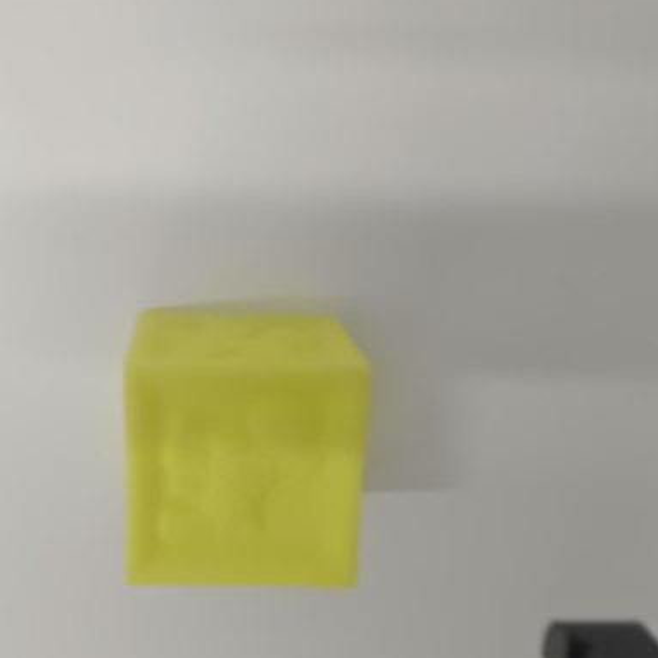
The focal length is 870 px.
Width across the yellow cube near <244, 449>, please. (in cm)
5.3 cm
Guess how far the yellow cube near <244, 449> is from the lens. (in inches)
7.7 in
